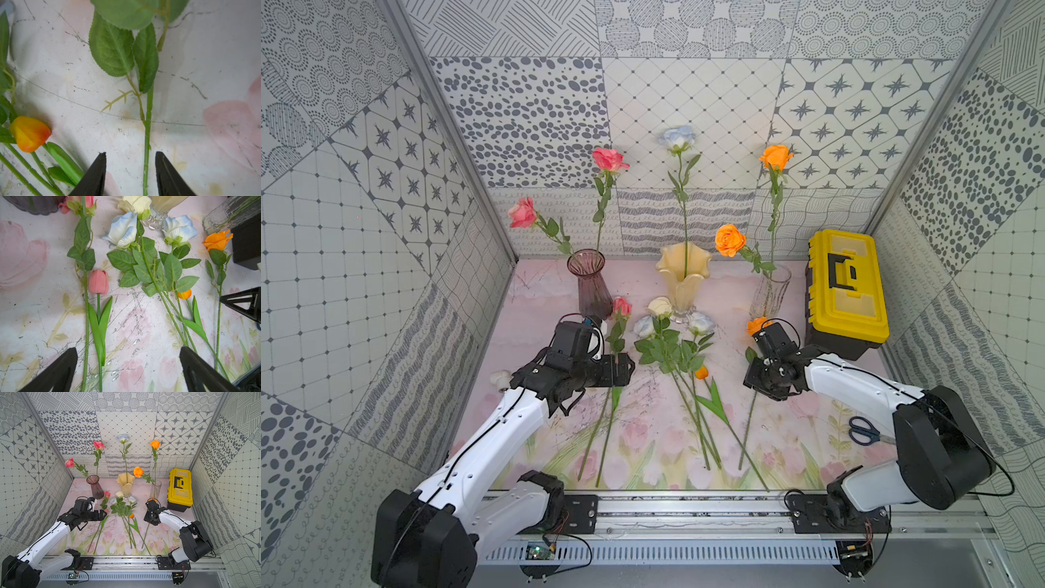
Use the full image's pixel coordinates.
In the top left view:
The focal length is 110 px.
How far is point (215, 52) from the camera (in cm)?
8.8
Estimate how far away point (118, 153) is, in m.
0.137
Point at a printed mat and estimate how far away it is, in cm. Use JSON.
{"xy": [195, 50], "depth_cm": 9.1}
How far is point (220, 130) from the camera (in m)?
0.100
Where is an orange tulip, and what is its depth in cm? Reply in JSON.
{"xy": [29, 133], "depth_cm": 13.3}
